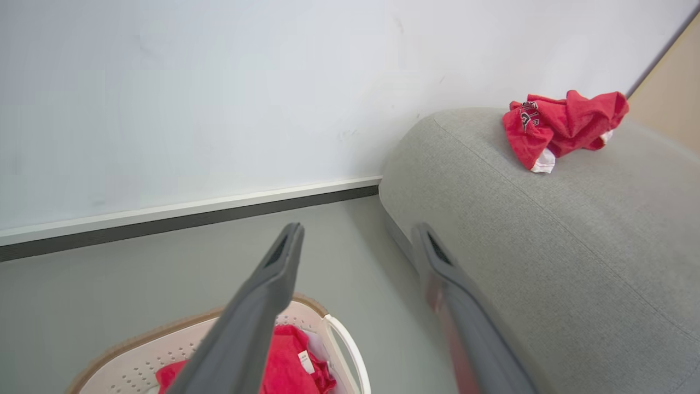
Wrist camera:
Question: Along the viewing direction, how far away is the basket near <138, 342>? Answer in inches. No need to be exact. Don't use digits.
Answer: Twelve inches

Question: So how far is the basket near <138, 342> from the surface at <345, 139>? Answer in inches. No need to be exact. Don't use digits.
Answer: Twenty-one inches

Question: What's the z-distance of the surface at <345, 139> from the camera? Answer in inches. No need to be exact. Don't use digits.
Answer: Twenty-five inches

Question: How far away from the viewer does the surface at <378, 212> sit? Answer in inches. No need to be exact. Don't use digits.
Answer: Thirty-one inches

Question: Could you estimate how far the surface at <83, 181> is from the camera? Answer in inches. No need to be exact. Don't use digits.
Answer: Seventeen inches

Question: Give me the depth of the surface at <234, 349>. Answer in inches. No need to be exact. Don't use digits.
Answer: Two inches

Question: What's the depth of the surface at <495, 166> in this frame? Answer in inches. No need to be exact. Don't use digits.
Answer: Seventeen inches

